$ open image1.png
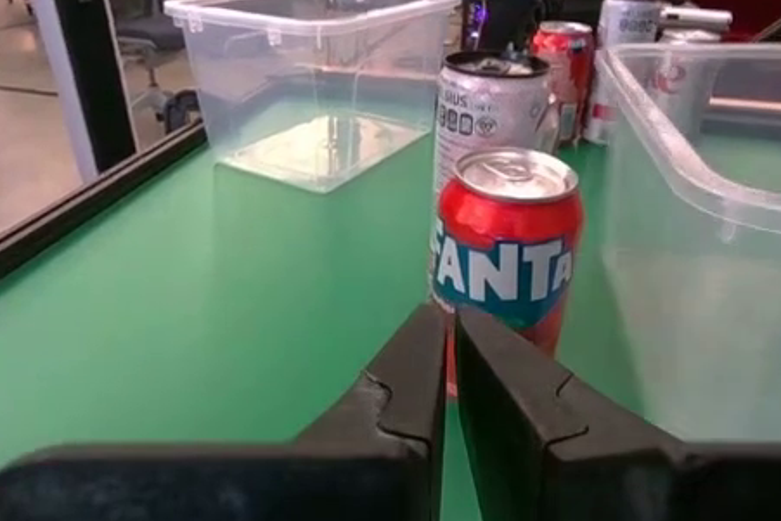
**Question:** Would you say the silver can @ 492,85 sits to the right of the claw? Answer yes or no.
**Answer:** Yes.

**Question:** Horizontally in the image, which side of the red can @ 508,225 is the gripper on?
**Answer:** left

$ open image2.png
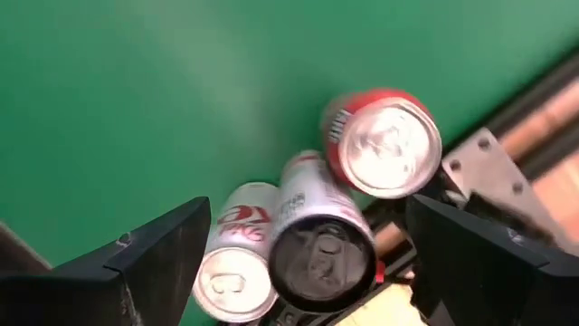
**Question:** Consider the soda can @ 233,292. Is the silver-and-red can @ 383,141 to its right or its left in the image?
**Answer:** right

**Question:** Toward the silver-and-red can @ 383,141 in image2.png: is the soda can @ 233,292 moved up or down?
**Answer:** up

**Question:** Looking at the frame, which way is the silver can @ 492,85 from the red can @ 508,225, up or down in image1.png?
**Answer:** up

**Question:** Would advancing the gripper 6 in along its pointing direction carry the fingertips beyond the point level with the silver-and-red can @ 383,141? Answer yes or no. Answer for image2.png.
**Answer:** Yes.

